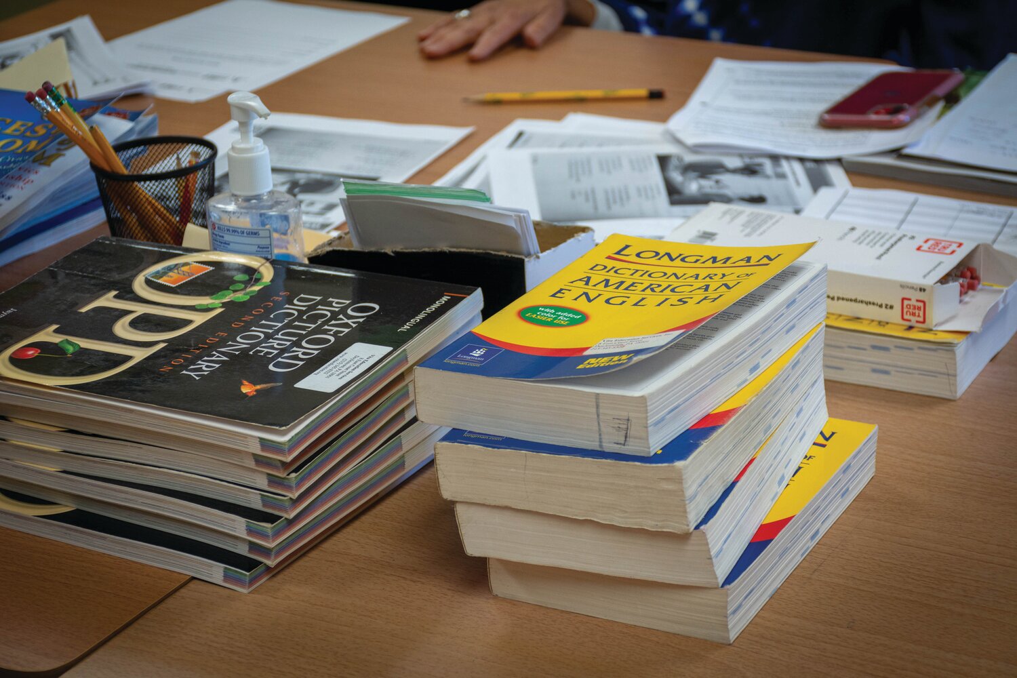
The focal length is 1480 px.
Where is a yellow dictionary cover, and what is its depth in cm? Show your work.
Location: (617, 308)
Edge pixels: (443, 366), (809, 244)
Size in the image = √((809 − 443)² + (366 − 244)²) = 386 px
True size ≈ 19.6 cm
Depth = focal length × true size / size in the image = 1480 × 19.6 / 386 = 75.2 cm
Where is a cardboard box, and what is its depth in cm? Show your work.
Location: (469, 262)
Edge pixels: (312, 262), (591, 248)
Size in the image = √((591 − 312)² + (262 − 248)²) = 279 px
True size ≈ 16.3 cm
Depth = focal length × true size / size in the image = 1480 × 16.3 / 279 = 86.5 cm
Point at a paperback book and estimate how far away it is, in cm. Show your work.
Location: (622, 368)
Edge pixels: (417, 405), (823, 301)
Size in the image = √((823 − 417)² + (405 − 301)²) = 419 px
True size ≈ 20.2 cm
Depth = focal length × true size / size in the image = 1480 × 20.2 / 419 = 71.4 cm
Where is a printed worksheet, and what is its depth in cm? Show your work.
Location: (783, 110)
Edge pixels: (671, 116), (938, 114)
Size in the image = √((938 − 671)² + (116 − 114)²) = 267 px
True size ≈ 25.7 cm
Depth = focal length × true size / size in the image = 1480 × 25.7 / 267 = 142.5 cm
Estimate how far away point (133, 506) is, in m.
0.757
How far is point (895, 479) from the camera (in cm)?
82.4
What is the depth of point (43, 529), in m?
0.784
